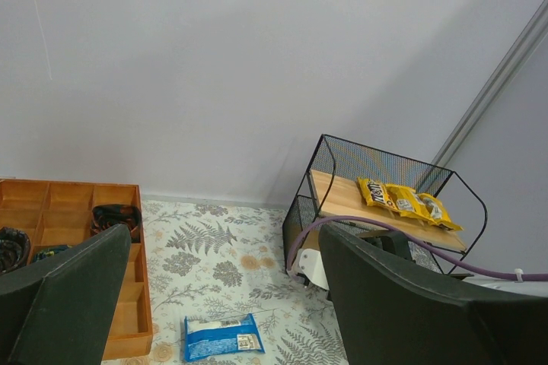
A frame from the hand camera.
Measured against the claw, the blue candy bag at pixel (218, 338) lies left.
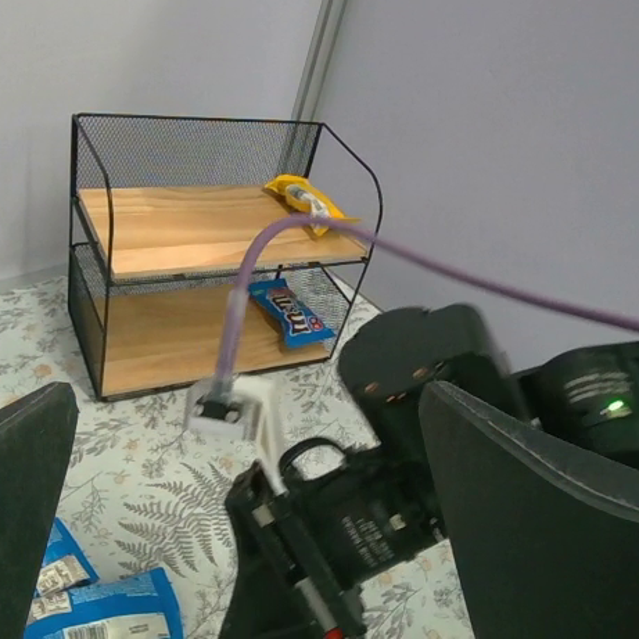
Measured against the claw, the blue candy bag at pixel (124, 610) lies left.
